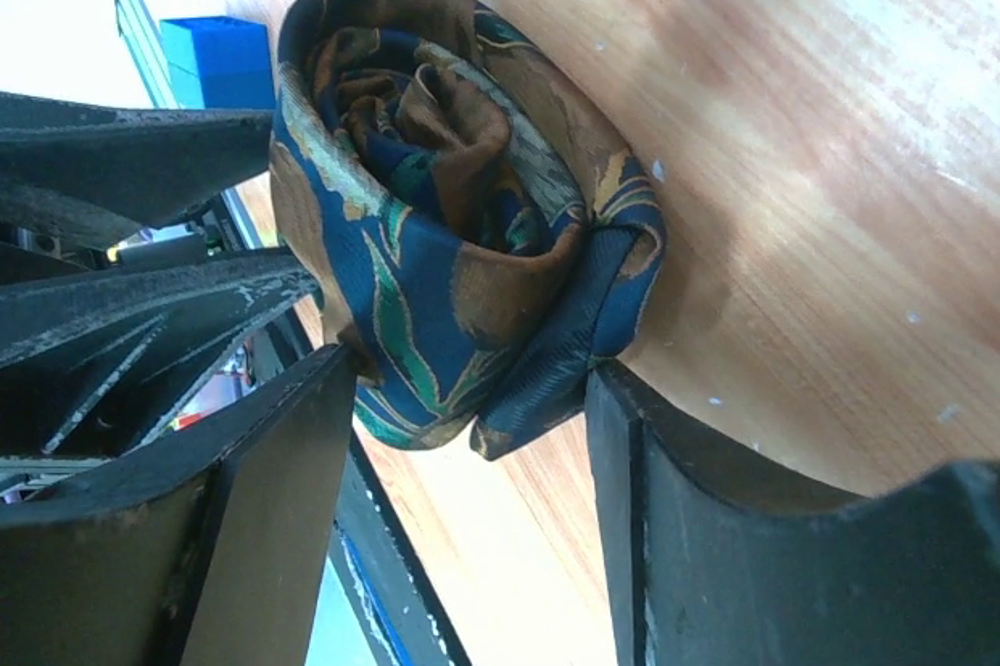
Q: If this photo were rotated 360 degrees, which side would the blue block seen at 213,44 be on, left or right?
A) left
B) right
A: A) left
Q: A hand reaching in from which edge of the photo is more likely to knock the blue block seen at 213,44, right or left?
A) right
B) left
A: B) left
